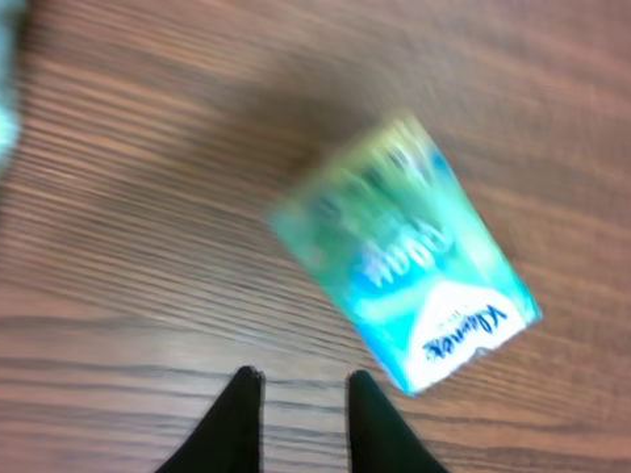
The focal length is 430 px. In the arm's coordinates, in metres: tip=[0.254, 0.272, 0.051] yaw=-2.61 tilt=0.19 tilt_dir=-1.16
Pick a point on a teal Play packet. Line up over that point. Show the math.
Teal Play packet: at (379, 225)
Spot straight below the gripper: (312, 291)
Error right in the image ≈ 0.017 m
Error up in the image ≈ 0.032 m
Image right, in the arm's axes = (cos(yaw), sin(yaw)) = (cos(-2.61), sin(-2.61)) = (-0.862, -0.507)
Image up, in the arm's axes = (-sin(yaw), cos(yaw)) = (0.507, -0.862)
Move = error right × image right + error up × image up = 0.017 × (-0.862, -0.507) + 0.032 × (0.507, -0.862) = (0.002, -0.036) m
Target = tip + move = (0.254, 0.272) + (0.002, -0.036) = (0.256, 0.236) m
Length of the move = √(0.002² + (-0.036)²) = 0.036 m
Lined up before moving (within 0.02 m)? 0.036 ≥ 0.02, so no
